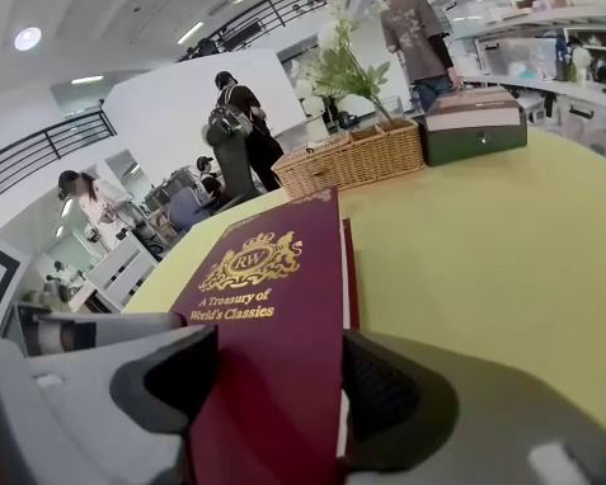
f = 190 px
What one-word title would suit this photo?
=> Book
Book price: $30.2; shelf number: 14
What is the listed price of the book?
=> $30.2
What distance is point <175, 114> from the camera at?
=> about 2693 millimetres
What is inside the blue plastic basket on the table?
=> The basket is brown wicker, not blue plastic.
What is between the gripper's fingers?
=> A dark red hardcover book
Compare the depth of point <193, 140> and the red book near <264, 324>. Which is farther?
=> point <193, 140>
